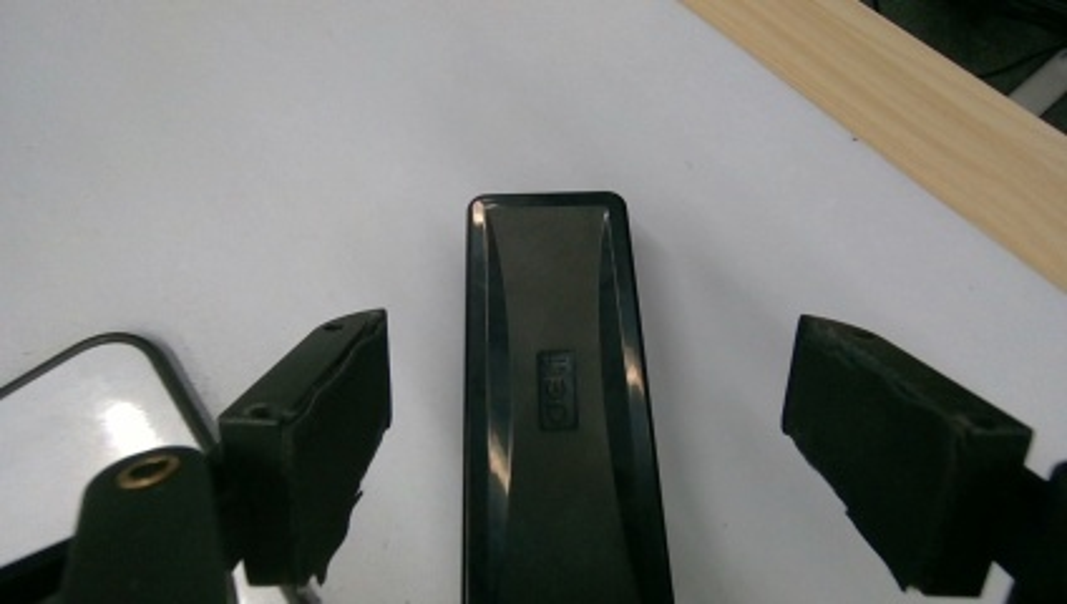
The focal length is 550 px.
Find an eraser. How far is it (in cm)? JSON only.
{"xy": [547, 275], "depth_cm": 15.5}
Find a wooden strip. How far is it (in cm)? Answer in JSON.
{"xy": [907, 114], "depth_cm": 23.5}
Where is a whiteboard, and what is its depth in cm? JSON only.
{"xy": [76, 403], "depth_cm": 16.5}
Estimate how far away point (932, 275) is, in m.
0.187
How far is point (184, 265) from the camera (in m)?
0.187
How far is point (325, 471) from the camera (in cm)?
7.3
